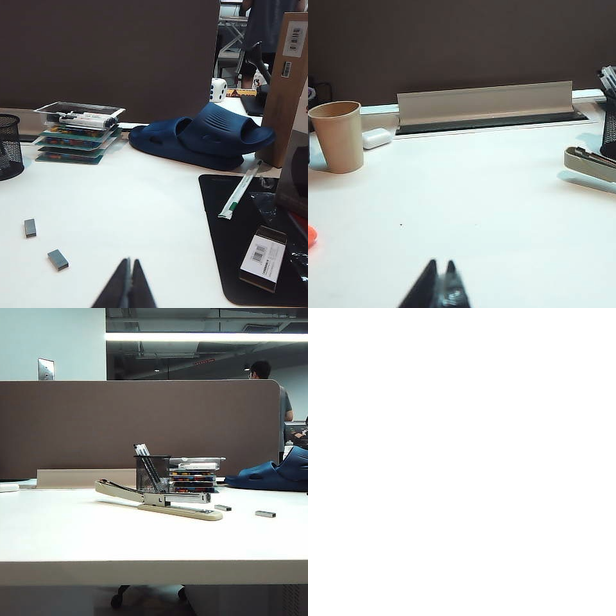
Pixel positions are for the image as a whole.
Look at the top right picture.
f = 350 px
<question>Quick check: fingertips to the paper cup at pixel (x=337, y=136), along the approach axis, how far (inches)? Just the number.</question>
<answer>14.5</answer>
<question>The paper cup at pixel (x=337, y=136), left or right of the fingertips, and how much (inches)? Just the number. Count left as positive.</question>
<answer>+7.4</answer>
